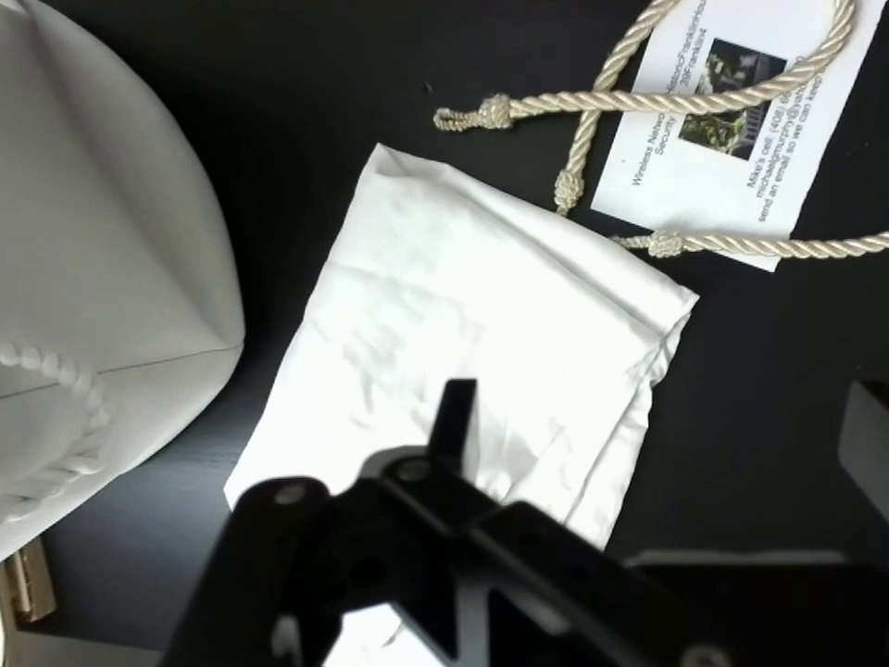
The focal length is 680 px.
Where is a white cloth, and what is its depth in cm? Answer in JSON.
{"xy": [474, 288], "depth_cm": 45.9}
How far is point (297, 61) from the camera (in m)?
0.484
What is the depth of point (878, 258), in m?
0.434
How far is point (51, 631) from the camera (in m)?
0.597
